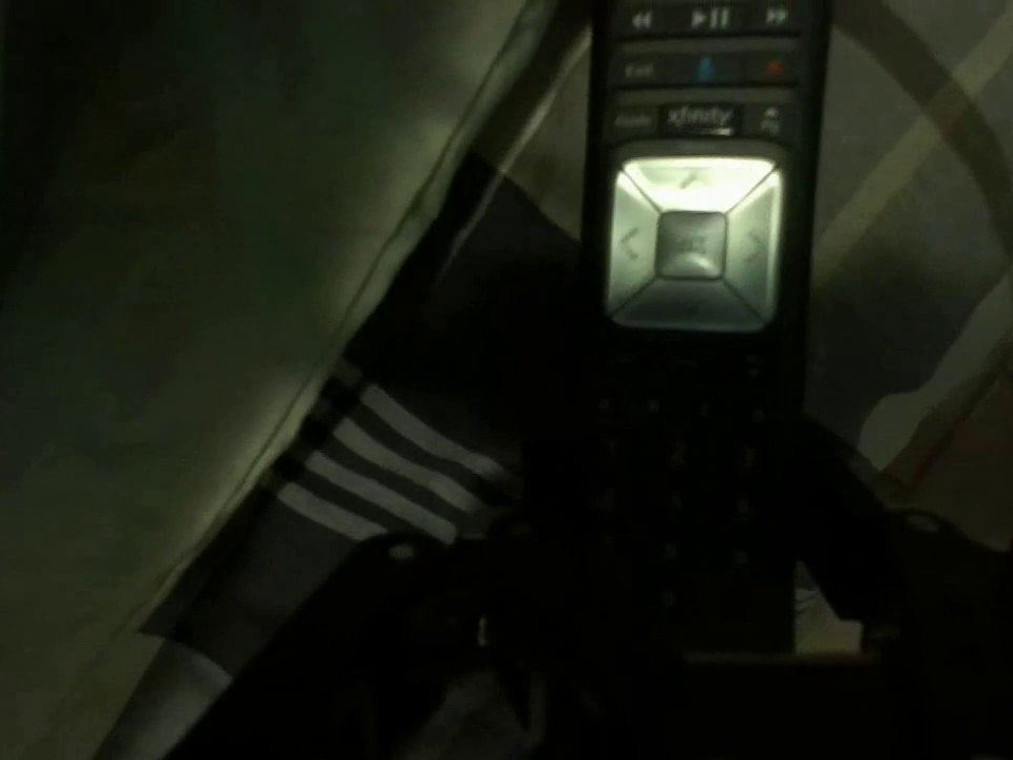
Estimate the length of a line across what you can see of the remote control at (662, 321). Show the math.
Real size ≈ 4.1 cm
Edge pixels: (575, 317), (803, 330)
Size in the image = √((803 - 575)² + (330 - 317)²) = 228 px
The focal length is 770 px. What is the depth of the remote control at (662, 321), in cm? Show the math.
Depth = focal length × real size / size in the image = 770 × 4.1 / 228 = 13.8 cm
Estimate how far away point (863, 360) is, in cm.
21.1
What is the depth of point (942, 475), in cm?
86.4
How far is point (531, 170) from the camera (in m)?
0.17
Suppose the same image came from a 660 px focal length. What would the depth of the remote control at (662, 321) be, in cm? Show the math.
Depth = focal length × real size / size in the image = 660 × 4.1 / 228 = 11.9 cm
